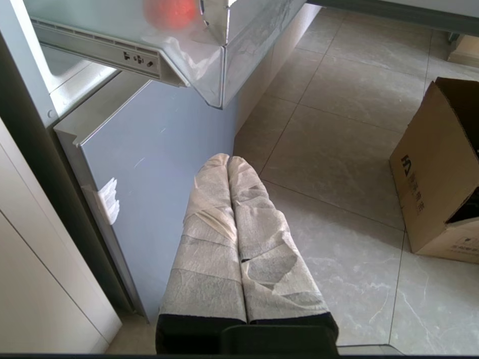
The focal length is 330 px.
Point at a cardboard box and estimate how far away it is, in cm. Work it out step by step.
Location: (434, 176)
Endpoints: (454, 79), (454, 259)
Size in pixels = 259 - 79 = 180 px
Real size ≈ 66.4 cm
Depth = focal length × real size / size in pixels = 330 × 66.4 / 180 = 121.7 cm
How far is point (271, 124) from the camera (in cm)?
168.3
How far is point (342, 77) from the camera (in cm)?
194.9
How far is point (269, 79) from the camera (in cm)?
176.1
